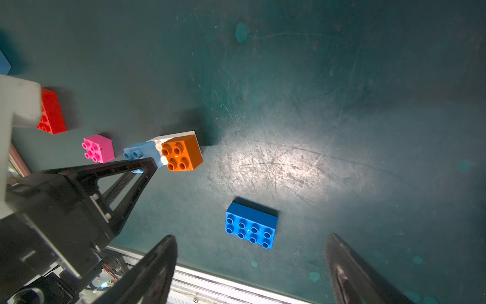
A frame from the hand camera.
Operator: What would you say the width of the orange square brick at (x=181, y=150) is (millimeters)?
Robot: 36 mm
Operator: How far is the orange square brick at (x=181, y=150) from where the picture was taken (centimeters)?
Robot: 17.5 cm
